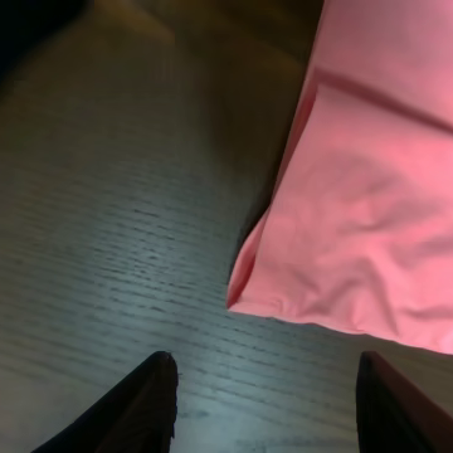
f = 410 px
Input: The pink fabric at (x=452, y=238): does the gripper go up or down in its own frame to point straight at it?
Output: down
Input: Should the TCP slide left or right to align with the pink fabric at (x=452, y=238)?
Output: right
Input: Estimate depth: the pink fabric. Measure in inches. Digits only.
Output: 8.0
